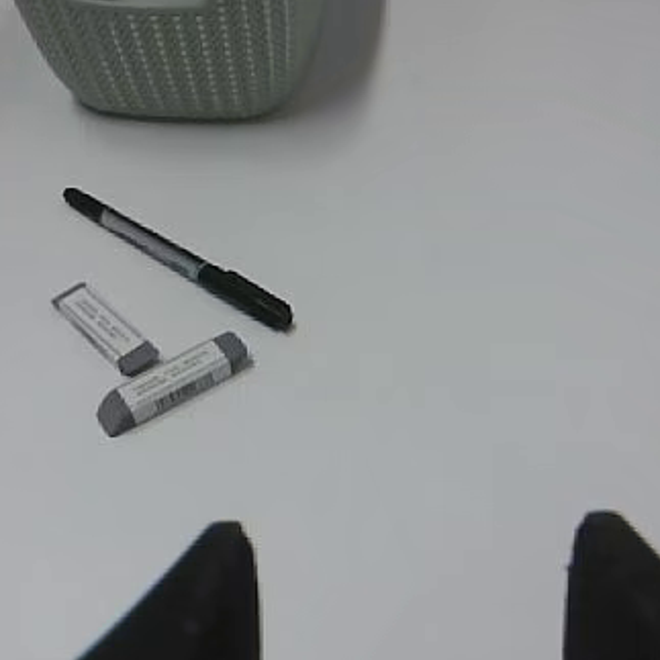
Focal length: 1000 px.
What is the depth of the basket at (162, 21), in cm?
47.6
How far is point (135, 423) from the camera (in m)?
0.41
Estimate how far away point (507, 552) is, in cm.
37.5
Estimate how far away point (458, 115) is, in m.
0.53
